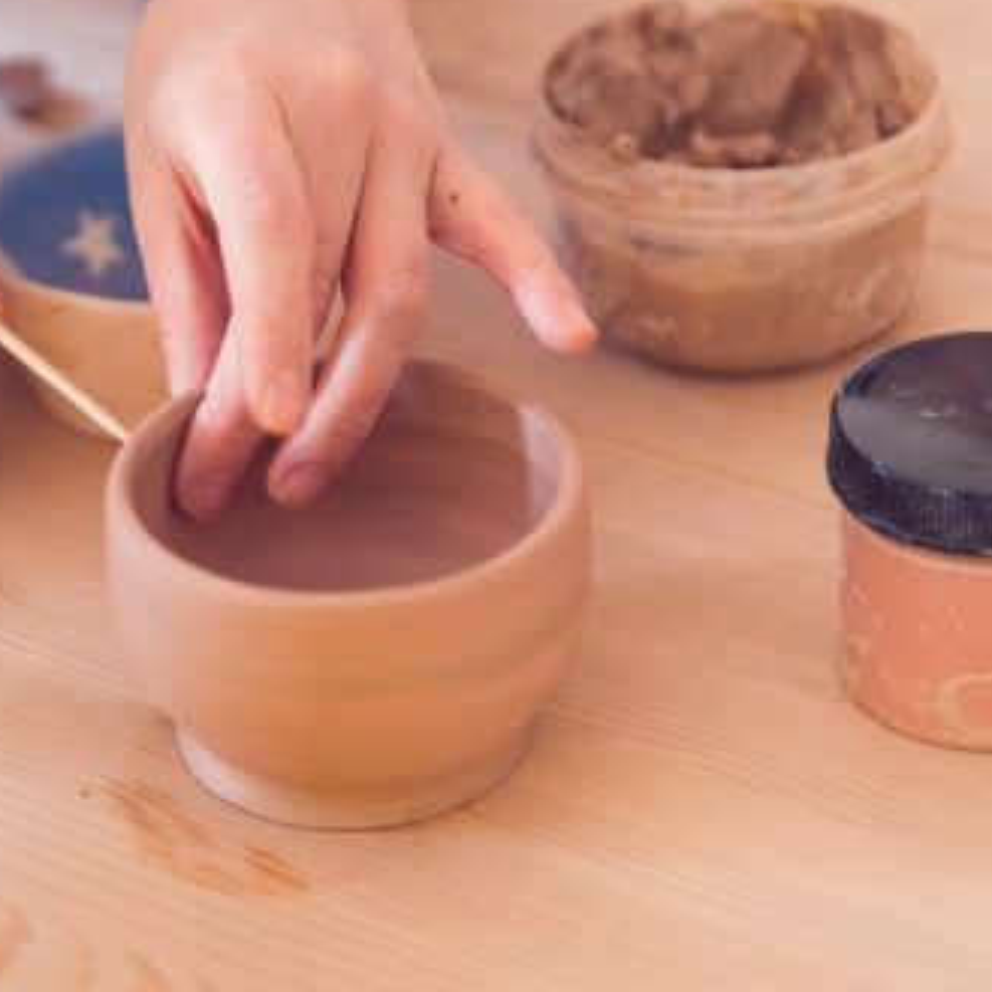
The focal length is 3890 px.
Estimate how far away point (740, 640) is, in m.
0.796
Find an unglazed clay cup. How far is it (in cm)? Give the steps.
Position in the image: (360, 604)
Edges: (149, 688), (583, 520)
Size in pixels = sqrt((583 - 149)**2 + (688 - 520)**2) = 465 px
Real size ~ 8.8 cm
Distance = focal length * real size / size in pixels = 3890 * 8.8 / 465 = 73.6 cm
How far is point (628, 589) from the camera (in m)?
0.815
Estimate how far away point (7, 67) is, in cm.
103.4
